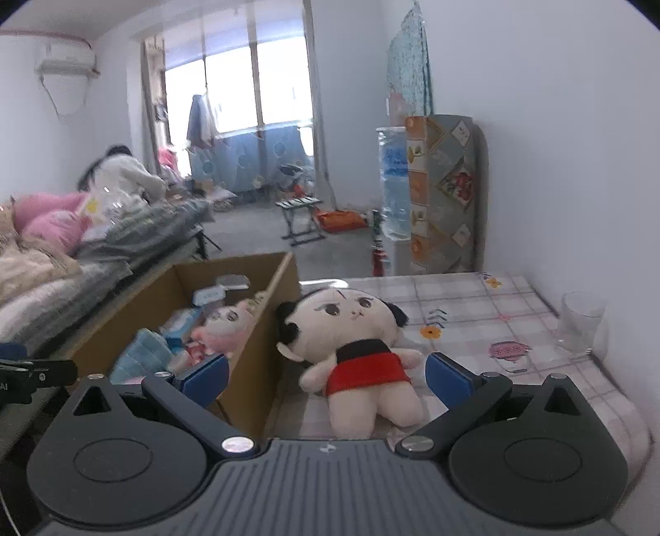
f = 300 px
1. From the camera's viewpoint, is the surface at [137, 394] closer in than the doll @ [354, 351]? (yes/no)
Yes.
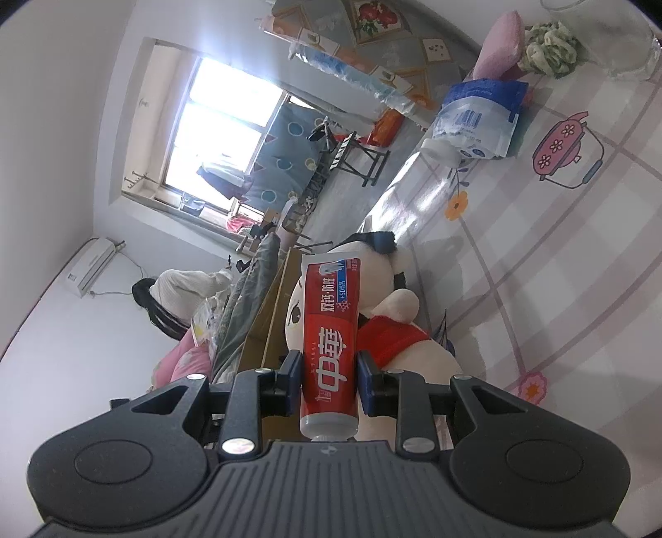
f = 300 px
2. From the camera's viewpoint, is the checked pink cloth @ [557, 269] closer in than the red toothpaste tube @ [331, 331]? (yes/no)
No.
